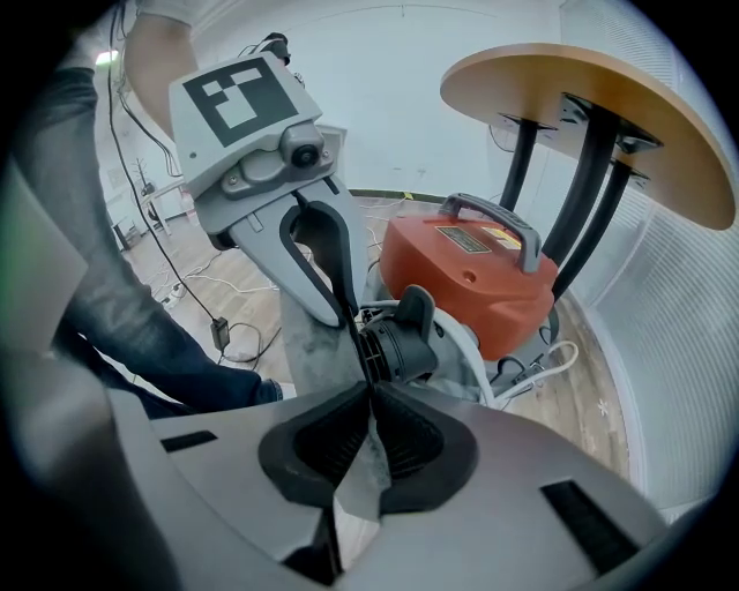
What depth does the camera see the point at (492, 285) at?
approx. 12.1cm
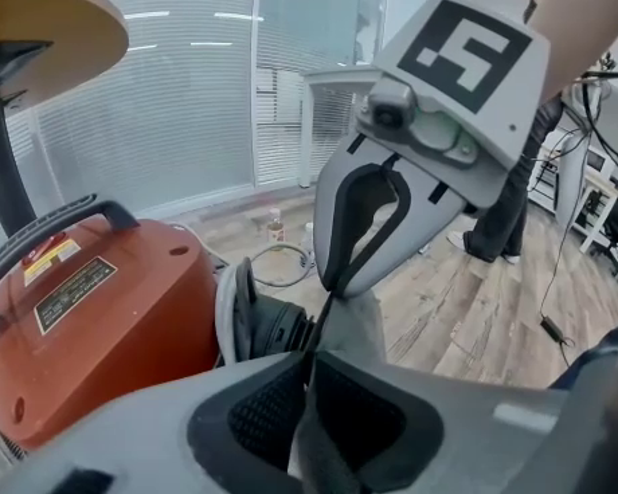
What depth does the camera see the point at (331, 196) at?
approx. 14.2cm
